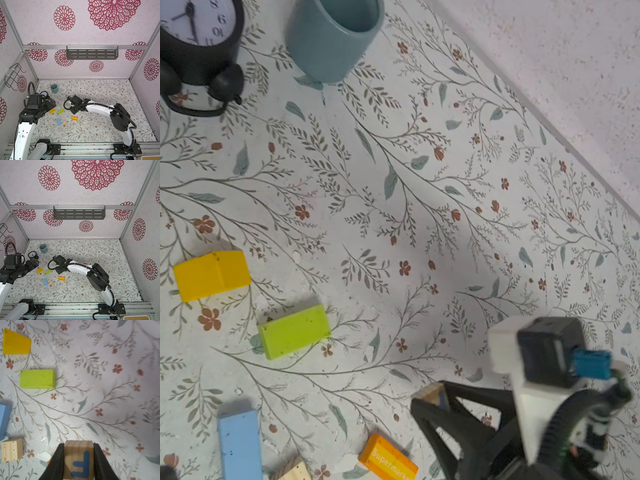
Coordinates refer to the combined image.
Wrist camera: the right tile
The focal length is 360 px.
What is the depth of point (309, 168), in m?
0.364
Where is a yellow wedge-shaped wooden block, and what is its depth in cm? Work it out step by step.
Position in the image: (211, 276)
Edges: (206, 254), (217, 293)
Apparent size = sqrt((217 - 206)^2 + (293 - 254)^2) = 41 px
Actual size: about 3.0 cm
Depth = focal length * actual size / apparent size = 360 * 3.0 / 41 = 26.3 cm
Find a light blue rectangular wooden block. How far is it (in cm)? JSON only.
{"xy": [240, 456], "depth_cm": 28.7}
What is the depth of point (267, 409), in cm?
31.5
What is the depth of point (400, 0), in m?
0.452
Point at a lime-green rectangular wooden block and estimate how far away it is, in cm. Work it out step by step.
Position in the image: (294, 330)
Edges: (262, 343), (327, 320)
Apparent size = sqrt((327 - 262)^2 + (343 - 320)^2) = 69 px
Actual size: about 6.1 cm
Depth = focal length * actual size / apparent size = 360 * 6.1 / 69 = 31.8 cm
